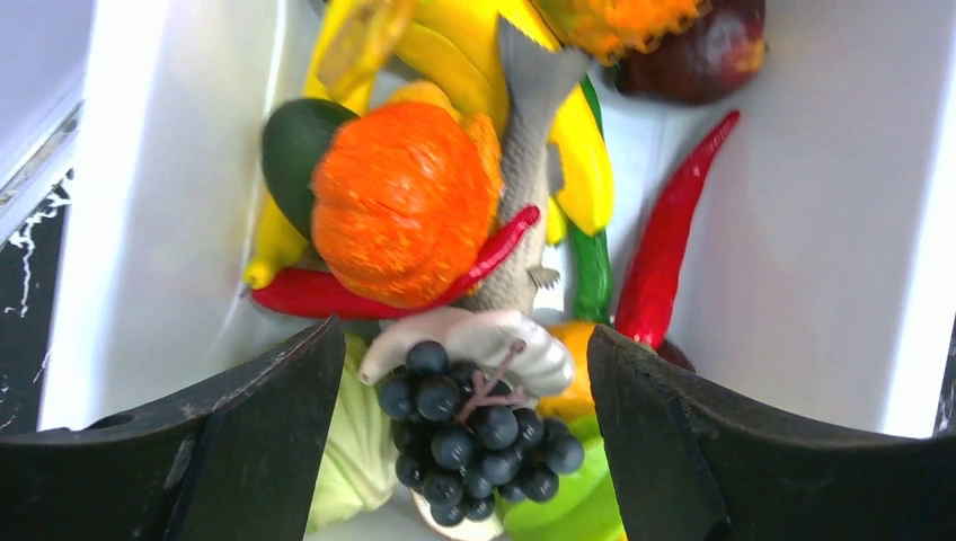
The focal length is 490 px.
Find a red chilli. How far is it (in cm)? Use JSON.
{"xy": [670, 249], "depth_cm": 29.4}
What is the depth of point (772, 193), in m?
0.260
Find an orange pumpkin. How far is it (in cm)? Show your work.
Location: (400, 203)
Opposite edges: (347, 122), (452, 281)
Apparent size = √((452 − 347)² + (281 − 122)²) = 191 px
True size ≈ 7.1 cm
Depth = focal length × true size / apparent size = 490 × 7.1 / 191 = 18.2 cm
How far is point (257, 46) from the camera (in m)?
0.235
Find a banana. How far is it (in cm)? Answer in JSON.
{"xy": [474, 51], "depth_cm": 24.7}
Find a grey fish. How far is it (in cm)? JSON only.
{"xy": [524, 169], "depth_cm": 25.2}
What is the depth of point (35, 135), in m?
0.277
